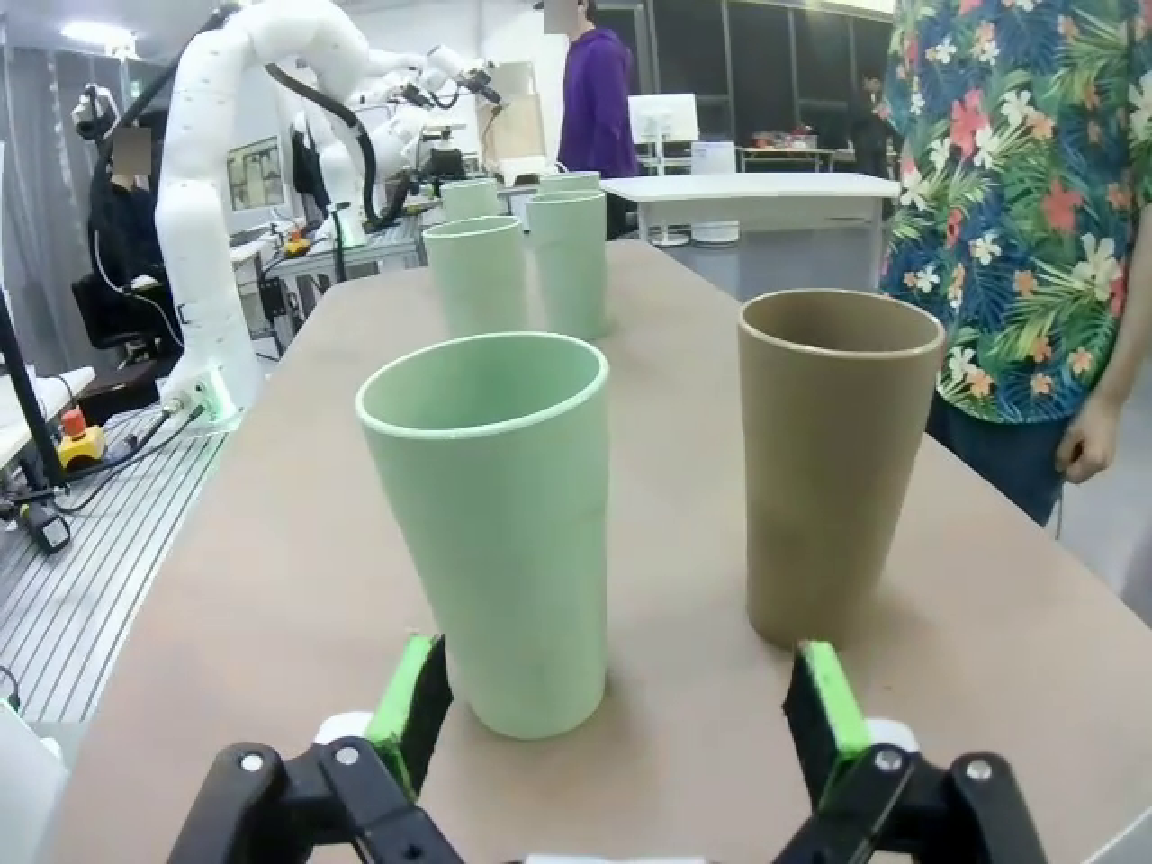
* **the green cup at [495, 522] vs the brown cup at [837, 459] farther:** the brown cup
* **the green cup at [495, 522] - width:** 73 millimetres
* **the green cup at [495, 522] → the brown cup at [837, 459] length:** 133 millimetres
